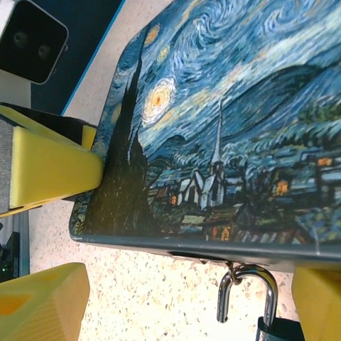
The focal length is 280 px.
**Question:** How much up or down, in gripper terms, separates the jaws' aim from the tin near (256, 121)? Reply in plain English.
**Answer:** For the arm to point straight at the tin near (256, 121), its up/down shift in the gripper's own frame is 5.2 cm up.

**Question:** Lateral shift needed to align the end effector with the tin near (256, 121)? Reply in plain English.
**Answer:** With respect to the gripper tips, the lateral displacement of the tin near (256, 121) is 1.7 cm to the right.

